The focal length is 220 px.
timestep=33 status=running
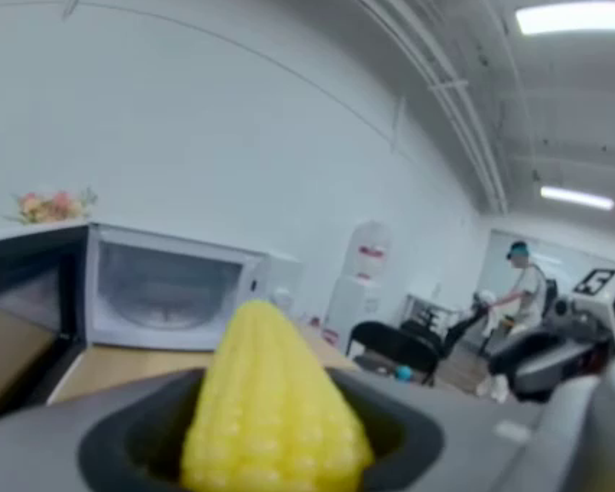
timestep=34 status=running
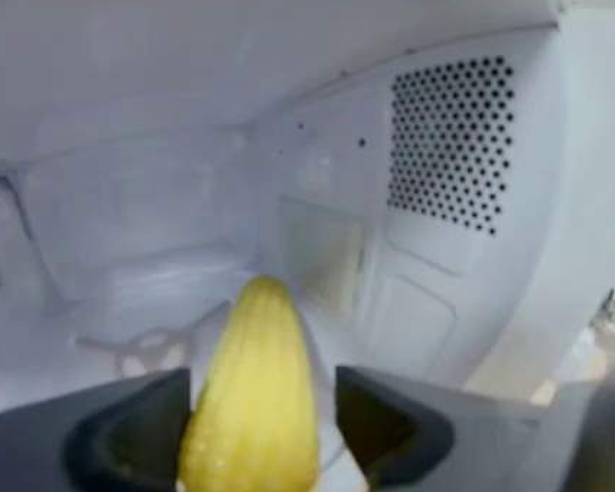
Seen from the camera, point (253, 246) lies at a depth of 27 centimetres.
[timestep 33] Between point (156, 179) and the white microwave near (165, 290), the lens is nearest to the white microwave near (165, 290).
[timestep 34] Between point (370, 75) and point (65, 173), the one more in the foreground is point (370, 75).
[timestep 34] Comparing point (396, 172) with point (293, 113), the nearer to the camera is point (396, 172).
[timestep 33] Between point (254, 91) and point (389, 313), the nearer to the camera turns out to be point (254, 91).
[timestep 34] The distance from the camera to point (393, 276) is 11 centimetres.
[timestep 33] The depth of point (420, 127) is 236 centimetres.
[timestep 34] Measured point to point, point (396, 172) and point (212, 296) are 20 centimetres apart.
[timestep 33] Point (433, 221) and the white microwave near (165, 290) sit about 311 centimetres from each other.
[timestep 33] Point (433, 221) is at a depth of 280 centimetres.
